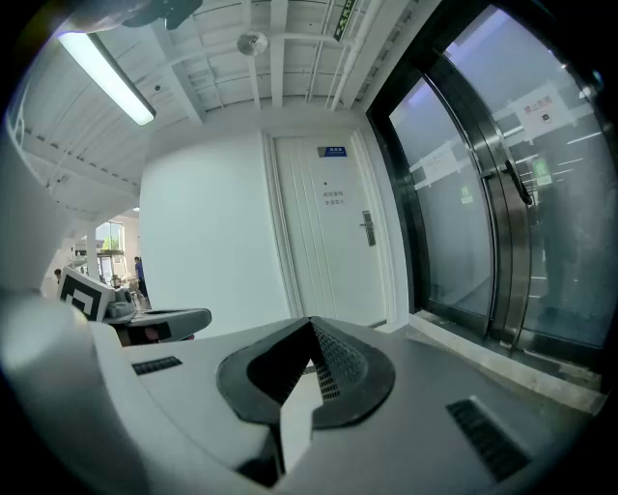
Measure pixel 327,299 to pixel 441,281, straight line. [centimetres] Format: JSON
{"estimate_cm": 107.4}

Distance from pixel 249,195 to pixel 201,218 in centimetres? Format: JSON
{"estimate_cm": 46.0}

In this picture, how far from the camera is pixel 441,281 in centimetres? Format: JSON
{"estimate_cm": 105.4}

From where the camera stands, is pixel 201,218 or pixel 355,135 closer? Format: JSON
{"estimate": "pixel 201,218"}

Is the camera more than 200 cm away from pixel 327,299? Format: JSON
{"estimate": false}

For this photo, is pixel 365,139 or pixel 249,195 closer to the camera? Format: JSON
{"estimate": "pixel 249,195"}

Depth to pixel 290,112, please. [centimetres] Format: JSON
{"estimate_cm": 119.4}

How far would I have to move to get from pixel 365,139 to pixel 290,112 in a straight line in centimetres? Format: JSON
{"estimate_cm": 84.8}

